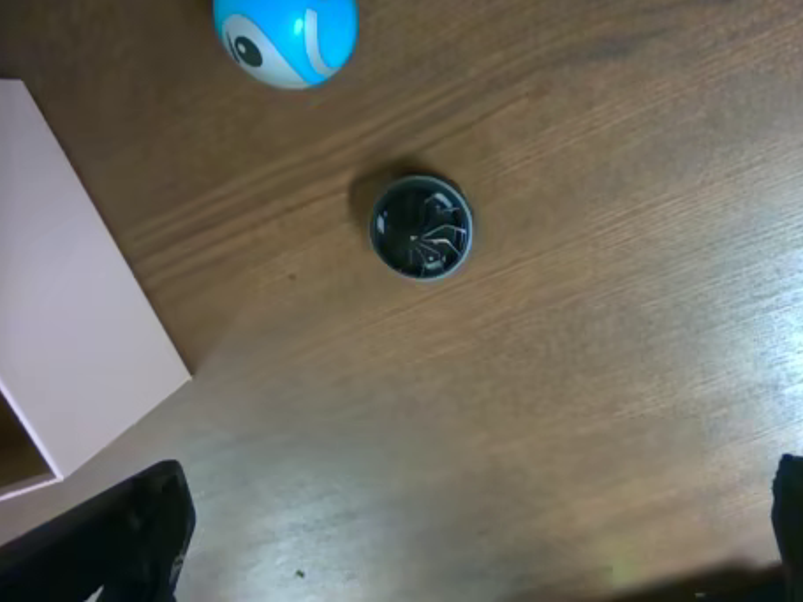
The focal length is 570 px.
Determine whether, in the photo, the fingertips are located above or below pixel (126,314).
below

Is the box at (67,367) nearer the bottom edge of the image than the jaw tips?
no

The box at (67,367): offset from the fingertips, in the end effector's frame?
189 mm left / 75 mm down / 153 mm forward

